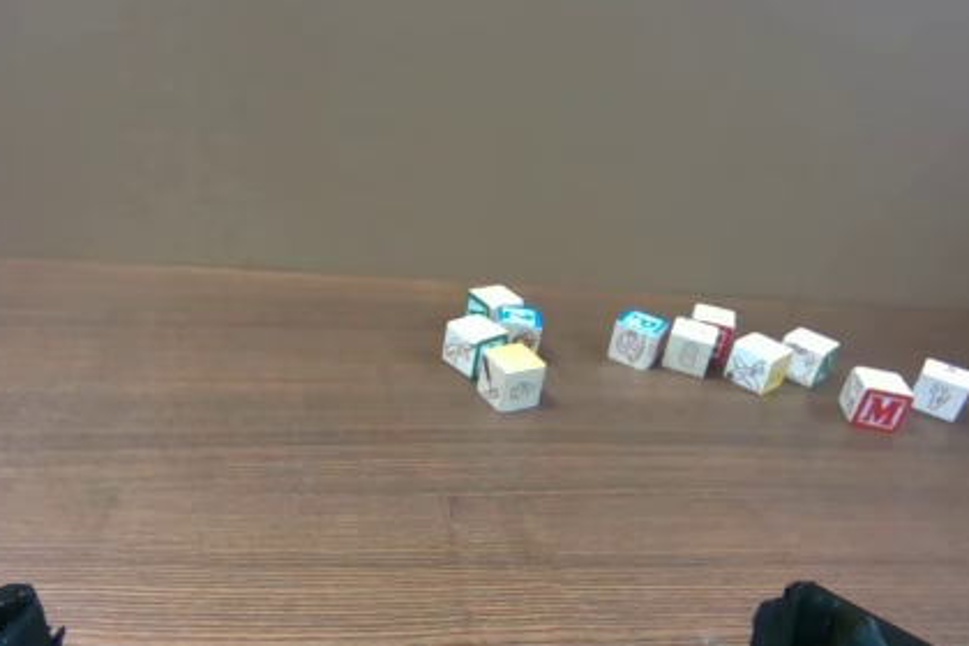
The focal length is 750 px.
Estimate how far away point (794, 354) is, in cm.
52.4
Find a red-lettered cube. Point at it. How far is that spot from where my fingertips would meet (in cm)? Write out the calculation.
Where the fingertips would meet: at (406, 624), depth ~ 9.5 cm
Red-lettered cube: at (877, 395), depth ~ 48.9 cm
Ahead = object depth - fingertip depth = 48.9 - 9.5 = 39.4 cm
Right of the fingertips ~ 30.6 cm
Down from the fingertips ~ -1.0 cm
Distance = sqrt(ahead**2 + right**2 + down**2) = sqrt(39.4**2 + 30.6**2 + (-1.0)**2) = 49.9 cm
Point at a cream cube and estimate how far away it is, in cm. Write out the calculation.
Position in the image: (513, 370)
Edges: (512, 344), (512, 411)
Apparent size = 411 - 344 = 67 px
Real size ~ 4.3 cm
Distance from the camera = focal length * real size / apparent size = 750 * 4.3 / 67 = 48.1 cm
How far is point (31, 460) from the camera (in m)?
0.385
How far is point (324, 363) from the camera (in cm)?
50.2
